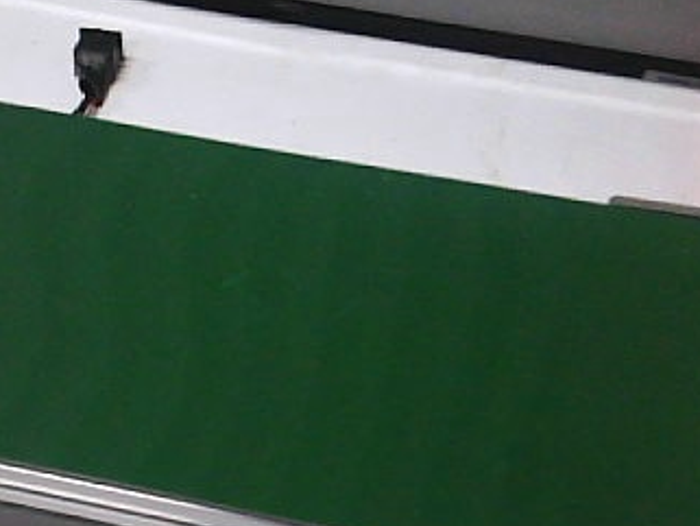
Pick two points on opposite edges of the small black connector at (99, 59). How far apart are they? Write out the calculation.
Real size ≈ 3.8 cm
Edge pixels: (99, 29), (99, 105)
Size in the image = 105 - 29 = 76 px
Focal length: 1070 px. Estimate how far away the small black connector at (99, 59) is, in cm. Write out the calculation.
Distance = focal length * real size / size in the image = 1070 * 3.8 / 76 = 53.5 cm
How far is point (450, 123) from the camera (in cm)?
50.1
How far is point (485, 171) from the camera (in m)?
0.483
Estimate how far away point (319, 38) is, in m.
0.538
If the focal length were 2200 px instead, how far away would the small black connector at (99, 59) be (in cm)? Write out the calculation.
Distance = focal length * real size / size in the image = 2200 * 3.8 / 76 = 110.0 cm
